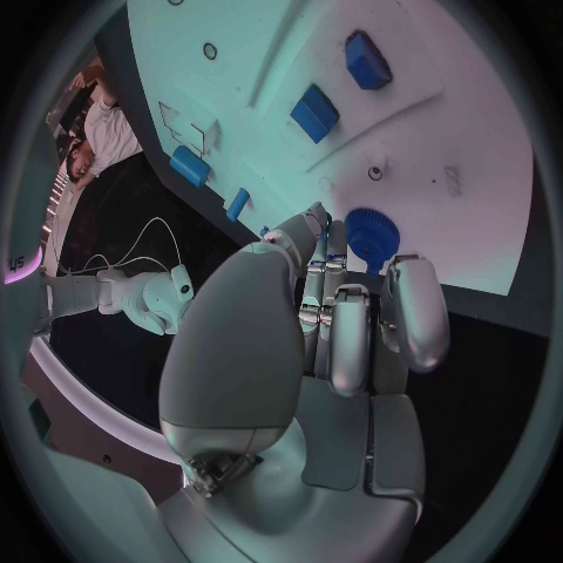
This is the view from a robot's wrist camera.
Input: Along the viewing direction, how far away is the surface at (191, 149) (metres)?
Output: 0.186 m
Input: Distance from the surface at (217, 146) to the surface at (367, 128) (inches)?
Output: 6.9 in
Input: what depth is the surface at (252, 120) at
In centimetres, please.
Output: 11.2 cm
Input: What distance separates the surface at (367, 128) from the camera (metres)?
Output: 0.068 m
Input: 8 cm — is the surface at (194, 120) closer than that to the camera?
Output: no
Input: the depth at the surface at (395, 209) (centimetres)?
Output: 10.7 cm
